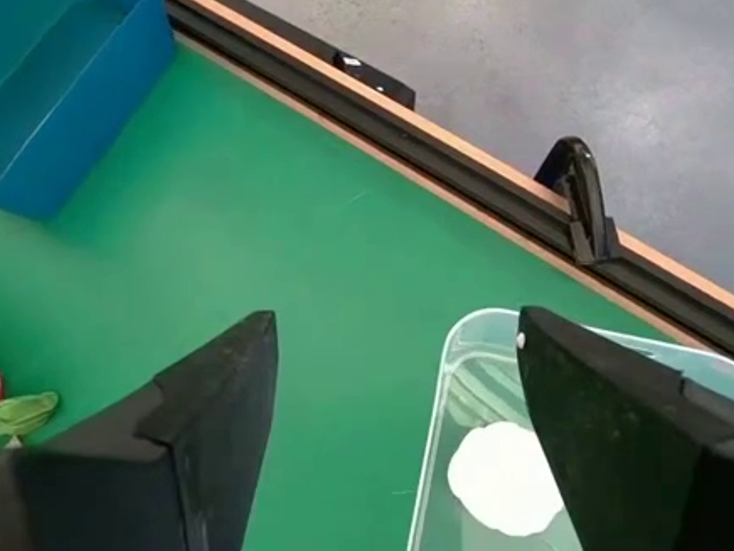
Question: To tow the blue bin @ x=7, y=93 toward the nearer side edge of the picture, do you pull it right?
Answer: no

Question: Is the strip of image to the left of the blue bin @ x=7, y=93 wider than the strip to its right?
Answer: no

